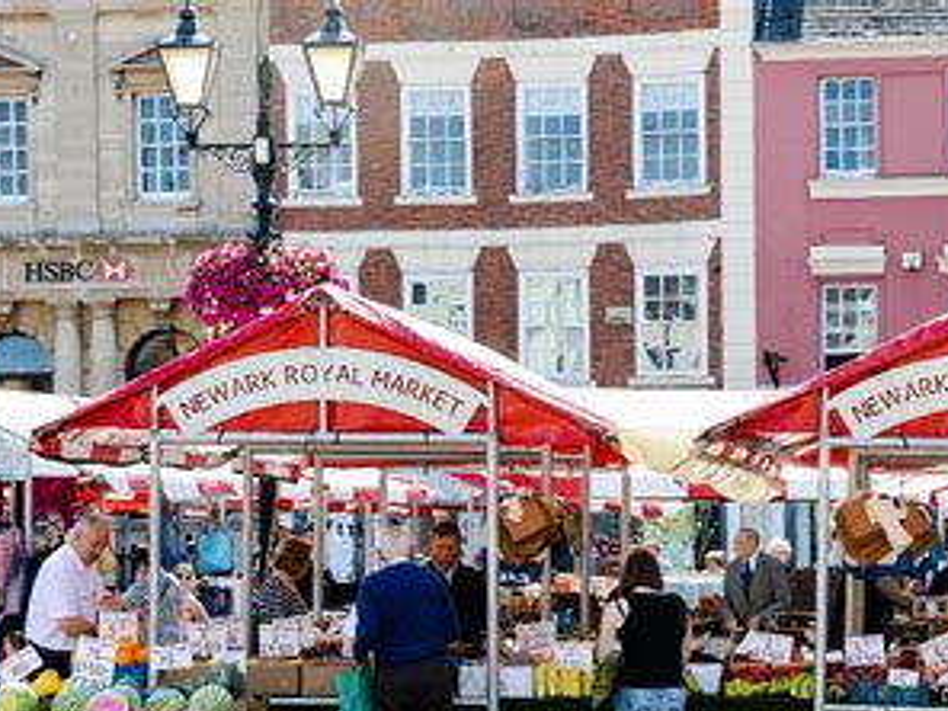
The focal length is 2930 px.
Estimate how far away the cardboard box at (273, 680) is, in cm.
1707.8
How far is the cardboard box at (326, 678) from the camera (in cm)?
1704.7
